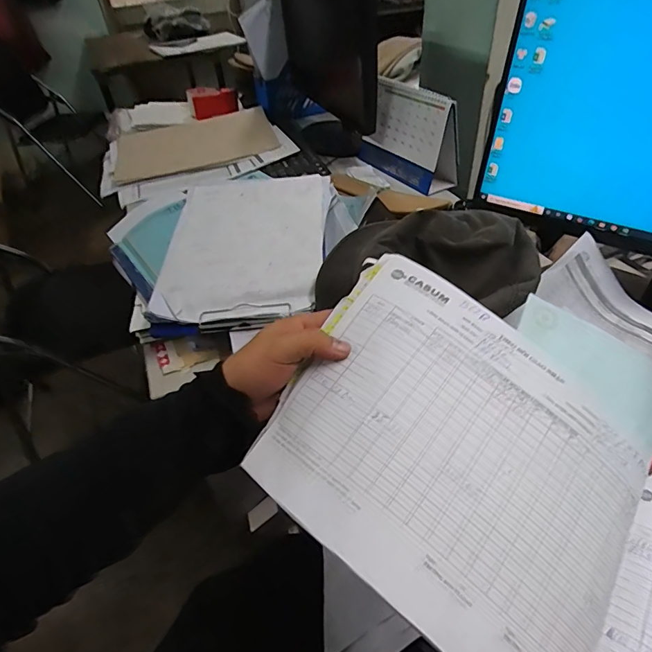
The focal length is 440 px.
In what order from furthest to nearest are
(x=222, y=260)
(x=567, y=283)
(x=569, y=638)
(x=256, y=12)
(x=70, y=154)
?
(x=70, y=154), (x=256, y=12), (x=222, y=260), (x=567, y=283), (x=569, y=638)

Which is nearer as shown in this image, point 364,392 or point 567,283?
point 364,392

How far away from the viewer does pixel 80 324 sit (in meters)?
1.359

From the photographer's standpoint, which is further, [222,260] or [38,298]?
[38,298]

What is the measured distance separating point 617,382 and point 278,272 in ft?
1.217

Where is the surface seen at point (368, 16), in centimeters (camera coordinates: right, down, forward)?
(7.4, -53.0, 76.1)

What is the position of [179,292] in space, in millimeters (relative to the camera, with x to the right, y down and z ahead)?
(-183, -41, 549)

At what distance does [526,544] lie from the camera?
274mm

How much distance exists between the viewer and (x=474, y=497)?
0.279m

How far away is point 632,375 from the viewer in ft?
1.107

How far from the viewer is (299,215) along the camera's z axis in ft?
2.079

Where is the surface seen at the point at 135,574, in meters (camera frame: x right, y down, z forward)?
(-0.440, 0.575, 1.007)

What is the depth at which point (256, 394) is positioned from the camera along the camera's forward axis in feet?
1.074

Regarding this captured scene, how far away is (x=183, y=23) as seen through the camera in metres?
2.236

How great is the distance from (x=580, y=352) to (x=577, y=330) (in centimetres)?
2.0

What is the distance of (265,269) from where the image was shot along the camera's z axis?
0.560 m

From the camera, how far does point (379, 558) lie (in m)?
0.259

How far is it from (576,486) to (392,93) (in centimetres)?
78.3

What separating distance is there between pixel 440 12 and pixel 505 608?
133.6 centimetres

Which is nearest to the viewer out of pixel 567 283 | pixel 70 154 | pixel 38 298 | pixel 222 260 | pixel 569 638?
pixel 569 638

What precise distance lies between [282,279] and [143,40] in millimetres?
2198

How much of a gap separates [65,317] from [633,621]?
4.715 ft
